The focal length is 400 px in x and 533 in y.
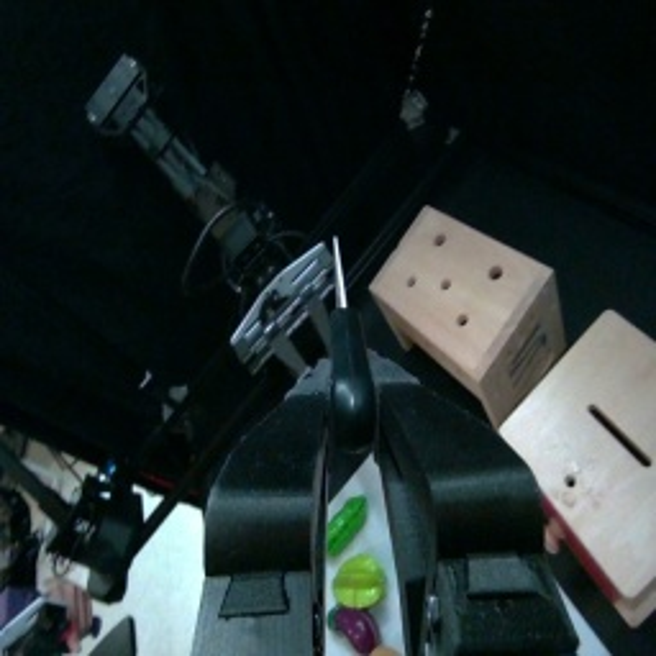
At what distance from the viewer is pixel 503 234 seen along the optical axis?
2.205ft

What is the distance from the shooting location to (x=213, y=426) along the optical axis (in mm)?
862

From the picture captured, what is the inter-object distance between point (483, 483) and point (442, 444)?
0.012 m

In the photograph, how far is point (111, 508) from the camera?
80.9 centimetres

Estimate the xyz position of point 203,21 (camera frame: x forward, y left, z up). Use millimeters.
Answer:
(683, 216, 391)

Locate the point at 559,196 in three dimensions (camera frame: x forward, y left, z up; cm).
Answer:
(64.2, -37.0, 15.7)

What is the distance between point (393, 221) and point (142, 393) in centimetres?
61.2

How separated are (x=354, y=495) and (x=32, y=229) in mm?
643

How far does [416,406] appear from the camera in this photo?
3.94 inches

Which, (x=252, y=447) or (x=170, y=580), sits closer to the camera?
(x=252, y=447)

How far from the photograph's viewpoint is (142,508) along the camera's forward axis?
86.1cm

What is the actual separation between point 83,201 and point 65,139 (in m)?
0.080

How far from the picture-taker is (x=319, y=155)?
86.4 centimetres

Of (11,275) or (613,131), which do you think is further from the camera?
(11,275)

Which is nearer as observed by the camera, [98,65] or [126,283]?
[98,65]

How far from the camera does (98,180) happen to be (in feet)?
2.309

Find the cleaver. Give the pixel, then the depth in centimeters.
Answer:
[352, 385], 11.4 centimeters

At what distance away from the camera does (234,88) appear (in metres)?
0.744
